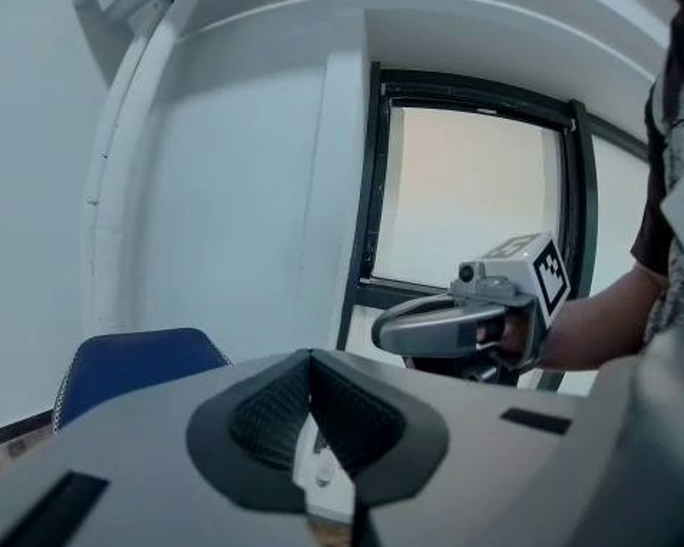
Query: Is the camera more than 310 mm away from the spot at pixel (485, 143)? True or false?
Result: true
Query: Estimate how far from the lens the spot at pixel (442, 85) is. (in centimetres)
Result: 70
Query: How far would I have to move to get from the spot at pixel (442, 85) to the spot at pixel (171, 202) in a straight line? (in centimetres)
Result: 123
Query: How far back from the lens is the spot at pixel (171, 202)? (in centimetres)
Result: 63
